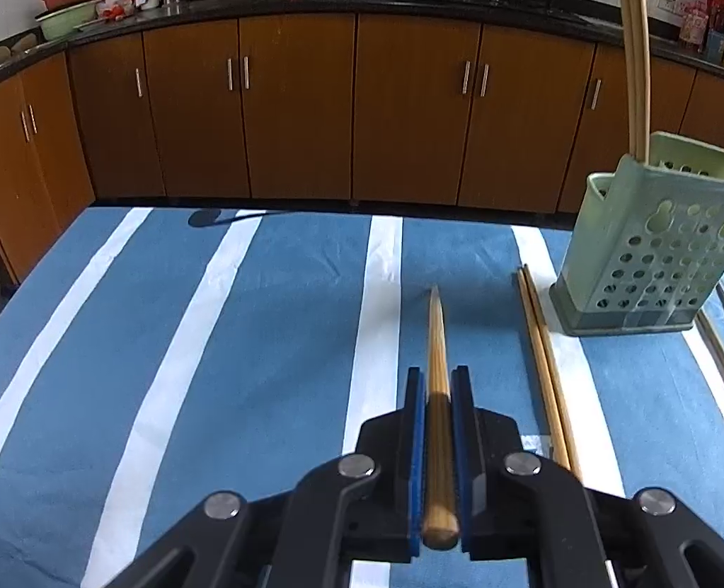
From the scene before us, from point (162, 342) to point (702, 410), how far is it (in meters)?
0.394

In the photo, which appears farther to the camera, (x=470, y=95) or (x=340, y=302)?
(x=470, y=95)

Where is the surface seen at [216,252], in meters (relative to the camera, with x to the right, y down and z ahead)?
(-0.130, -0.035, 0.370)

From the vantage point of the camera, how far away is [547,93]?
1.208 m

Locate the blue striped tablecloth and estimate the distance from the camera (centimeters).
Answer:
[192,344], 29.1 centimeters

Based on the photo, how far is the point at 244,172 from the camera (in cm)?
152.1

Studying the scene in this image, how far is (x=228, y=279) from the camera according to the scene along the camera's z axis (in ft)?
1.127

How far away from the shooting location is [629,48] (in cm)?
15.4

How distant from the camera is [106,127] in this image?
1.418 meters

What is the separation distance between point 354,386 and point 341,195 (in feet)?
4.459

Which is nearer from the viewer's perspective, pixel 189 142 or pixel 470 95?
pixel 470 95

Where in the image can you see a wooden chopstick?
(437,330)

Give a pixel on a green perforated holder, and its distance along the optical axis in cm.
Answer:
[659, 238], 23.0 cm

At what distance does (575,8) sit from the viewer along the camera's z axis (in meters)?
1.418

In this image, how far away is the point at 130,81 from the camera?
4.233 feet

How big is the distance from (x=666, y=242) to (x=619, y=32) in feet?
4.746

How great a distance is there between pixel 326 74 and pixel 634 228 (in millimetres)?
1256

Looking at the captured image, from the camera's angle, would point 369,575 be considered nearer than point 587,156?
Yes

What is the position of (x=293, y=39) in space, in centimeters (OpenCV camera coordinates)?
(-24.5, -78.1, 118.4)

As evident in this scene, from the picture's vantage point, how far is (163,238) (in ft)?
1.269
